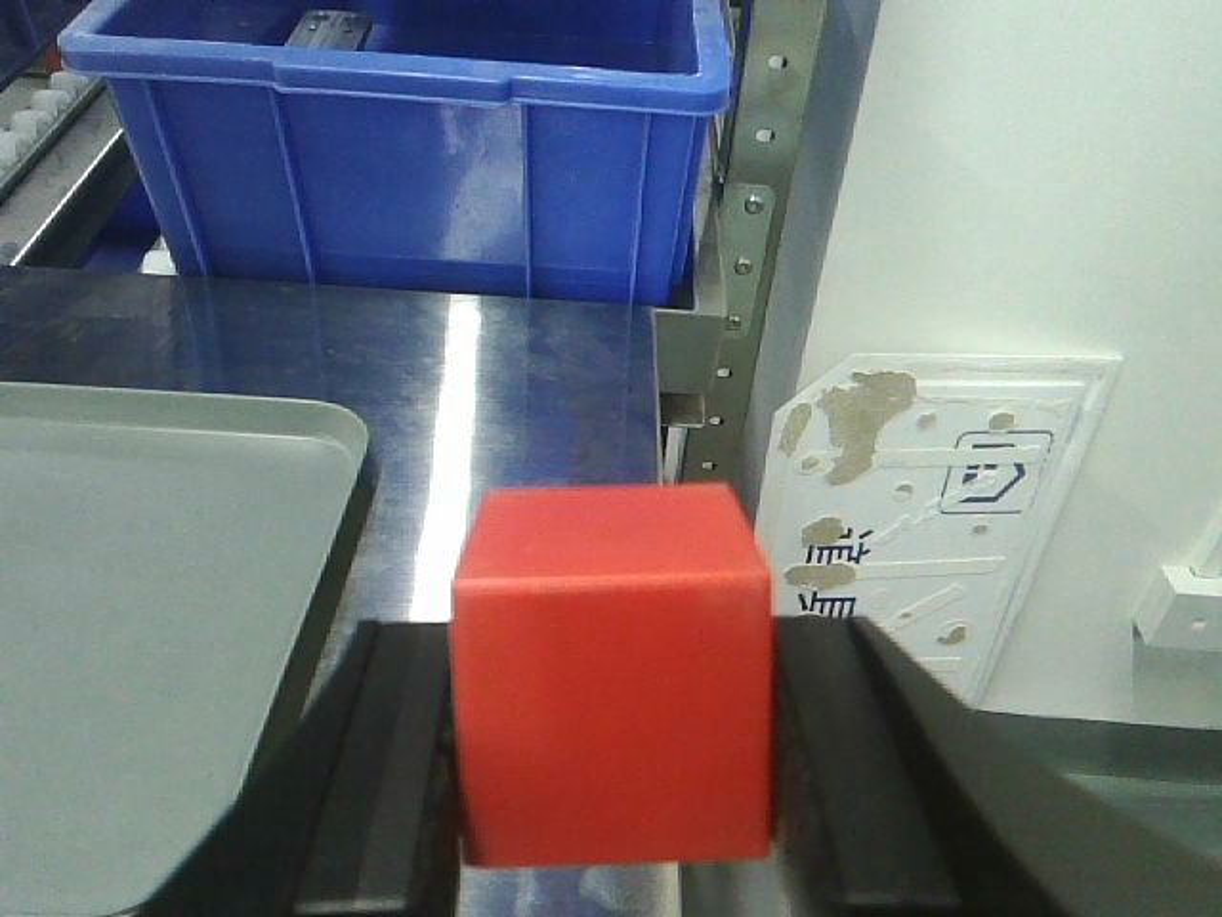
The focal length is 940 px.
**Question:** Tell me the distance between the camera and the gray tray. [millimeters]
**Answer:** 379 mm

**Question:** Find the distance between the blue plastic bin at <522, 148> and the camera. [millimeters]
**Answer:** 526 mm

